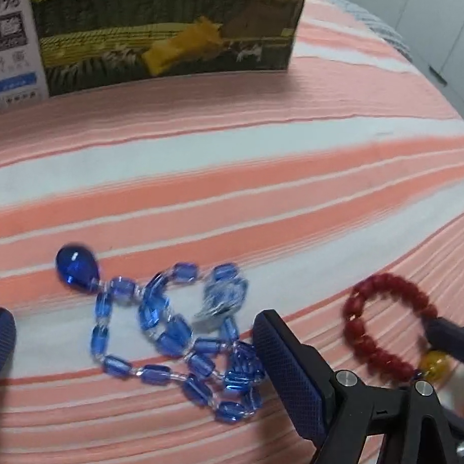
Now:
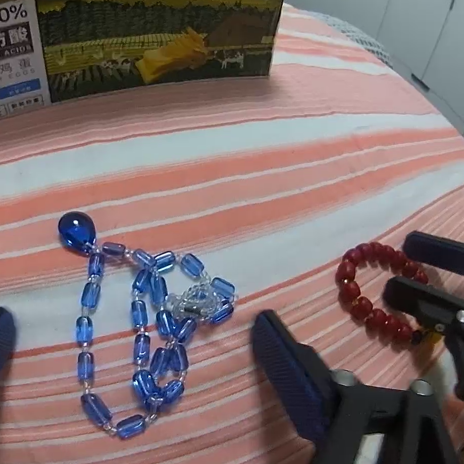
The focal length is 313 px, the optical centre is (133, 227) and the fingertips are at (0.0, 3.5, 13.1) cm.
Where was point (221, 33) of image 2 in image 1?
[238, 24]
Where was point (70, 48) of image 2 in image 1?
[69, 39]
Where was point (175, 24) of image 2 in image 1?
[187, 13]
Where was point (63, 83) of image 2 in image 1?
[62, 76]
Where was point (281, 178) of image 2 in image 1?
[295, 194]
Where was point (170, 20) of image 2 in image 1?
[181, 8]
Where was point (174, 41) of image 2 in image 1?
[186, 31]
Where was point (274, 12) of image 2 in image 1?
[297, 2]
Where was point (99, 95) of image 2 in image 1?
[101, 89]
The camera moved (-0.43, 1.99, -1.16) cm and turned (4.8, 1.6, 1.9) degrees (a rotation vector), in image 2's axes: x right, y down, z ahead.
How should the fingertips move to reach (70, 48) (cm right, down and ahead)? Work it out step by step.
Same point in image 1: (69, 39)
Lens distortion: noticeable, but triangulation still works here
With the camera's turn undone = (69, 39) rotated by (-4.8, -1.6, -1.9) degrees = (57, 74)
Disparity in y = 74 - 48 = 26 px
Pixels from centre = 74 - 227 = -153 px
Depth = (focal length × move down - pixels from centre × move ahead) / disparity = (313 × 1.99 - (-153) × (-1.16)) / 26 = (622.87 - 177.48) / 26 = 445.39 / 26 = 17.1 cm
Right of the camera ≈ -4.0 cm
Down from the camera ≈ -11.2 cm
From the fingertips = (right, down, depth) - fingertips = (-4.0, -11.2, 17.1) - (0.0, 3.5, 13.1) = (-4.0, -14.7, 4.0) cm
Between the fingers? no
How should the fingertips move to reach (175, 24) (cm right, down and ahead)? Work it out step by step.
Same point in image 1: (187, 13)
Lens distortion: noticeable, but triangulation still works here
With the camera's turn undone = (187, 13) rotated by (-4.8, -1.6, -1.9) degrees = (169, 49)
Disparity in y = 49 - 24 = 25 px
Pixels from centre = 49 - 227 = -178 px
Depth = (focal length × move down - pixels from centre × move ahead) / disparity = (313 × 1.99 - (-178) × (-1.16)) / 25 = (622.87 - 206.48) / 25 = 416.39 / 25 = 16.7 cm
Right of the camera ≈ 2.7 cm
Down from the camera ≈ -12.9 cm
From the fingertips = (right, down, depth) - fingertips = (2.7, -12.9, 16.7) - (0.0, 3.5, 13.1) = (2.7, -16.4, 3.6) cm
Between the fingers? no
